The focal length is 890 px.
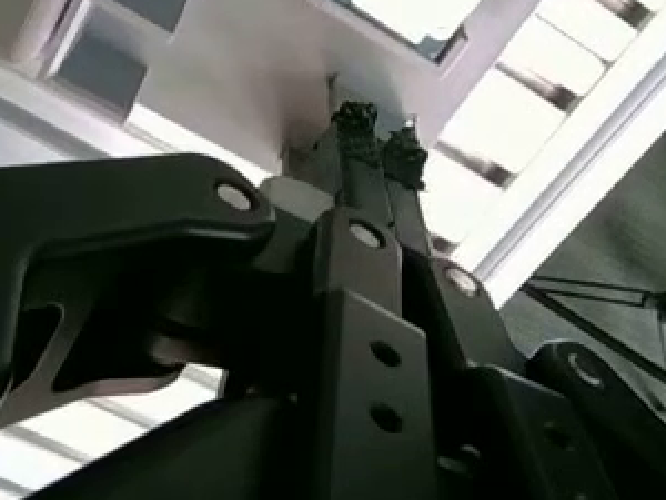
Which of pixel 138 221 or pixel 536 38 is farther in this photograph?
pixel 536 38

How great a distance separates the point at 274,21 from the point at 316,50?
19 mm

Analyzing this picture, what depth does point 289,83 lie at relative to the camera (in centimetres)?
32.8

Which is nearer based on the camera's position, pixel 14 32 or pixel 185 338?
pixel 185 338

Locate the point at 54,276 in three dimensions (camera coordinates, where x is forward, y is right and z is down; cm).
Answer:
(9.2, -2.9, 0.3)

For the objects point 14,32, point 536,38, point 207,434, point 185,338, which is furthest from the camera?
point 536,38

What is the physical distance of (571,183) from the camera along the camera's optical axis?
0.363 metres

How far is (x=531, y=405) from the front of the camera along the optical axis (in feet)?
0.320

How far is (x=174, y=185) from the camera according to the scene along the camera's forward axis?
0.363ft

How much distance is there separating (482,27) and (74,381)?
24.8cm

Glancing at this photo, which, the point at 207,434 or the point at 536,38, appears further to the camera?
the point at 536,38

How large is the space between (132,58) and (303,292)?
23.5 centimetres

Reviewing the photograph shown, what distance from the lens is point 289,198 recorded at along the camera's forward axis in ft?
0.446

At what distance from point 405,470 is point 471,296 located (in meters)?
0.052

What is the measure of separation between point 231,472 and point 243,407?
10mm

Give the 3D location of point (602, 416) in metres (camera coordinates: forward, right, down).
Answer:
(0.108, 0.033, 0.020)

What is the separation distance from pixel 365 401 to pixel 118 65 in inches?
10.00

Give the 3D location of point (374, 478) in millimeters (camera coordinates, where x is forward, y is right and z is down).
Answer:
(76, 3, 20)

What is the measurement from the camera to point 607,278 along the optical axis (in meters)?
1.456

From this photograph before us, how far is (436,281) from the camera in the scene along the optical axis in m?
0.127

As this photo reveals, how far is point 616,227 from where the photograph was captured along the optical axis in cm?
140.3

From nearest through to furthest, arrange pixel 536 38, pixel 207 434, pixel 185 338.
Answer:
pixel 207 434
pixel 185 338
pixel 536 38

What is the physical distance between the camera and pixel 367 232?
128 millimetres
